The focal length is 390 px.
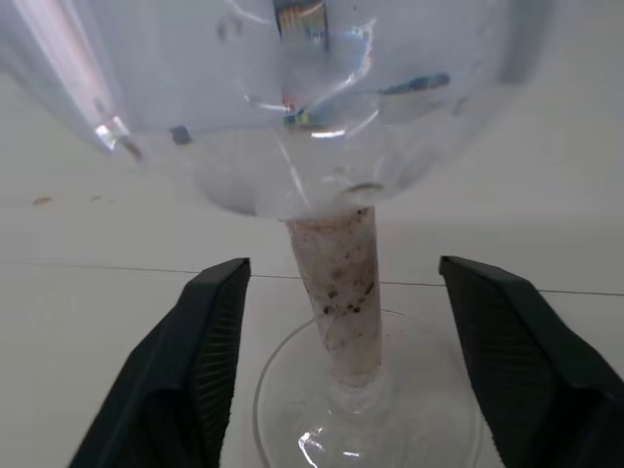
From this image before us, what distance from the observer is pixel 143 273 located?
20.3 centimetres

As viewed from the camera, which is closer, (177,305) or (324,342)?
(177,305)

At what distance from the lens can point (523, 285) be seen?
76 millimetres

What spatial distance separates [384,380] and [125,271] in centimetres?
14.8

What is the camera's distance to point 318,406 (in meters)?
0.14

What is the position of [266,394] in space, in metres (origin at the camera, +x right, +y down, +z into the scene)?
(-0.016, 0.058, 0.141)

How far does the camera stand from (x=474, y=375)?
0.08m

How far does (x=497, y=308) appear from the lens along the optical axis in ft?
0.24

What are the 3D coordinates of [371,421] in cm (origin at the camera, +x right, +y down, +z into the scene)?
(2.1, 6.3, 13.0)

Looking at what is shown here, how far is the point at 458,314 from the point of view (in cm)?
9.4

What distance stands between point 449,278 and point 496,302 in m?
0.03

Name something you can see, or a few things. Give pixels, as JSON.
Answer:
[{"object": "wine glass", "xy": [331, 293]}]

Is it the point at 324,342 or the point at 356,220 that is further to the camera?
the point at 324,342

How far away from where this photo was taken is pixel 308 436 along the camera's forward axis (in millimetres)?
130

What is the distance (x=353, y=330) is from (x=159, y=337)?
0.06m

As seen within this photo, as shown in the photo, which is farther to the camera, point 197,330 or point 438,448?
point 438,448

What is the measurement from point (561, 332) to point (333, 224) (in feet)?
0.14

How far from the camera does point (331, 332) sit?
105 millimetres
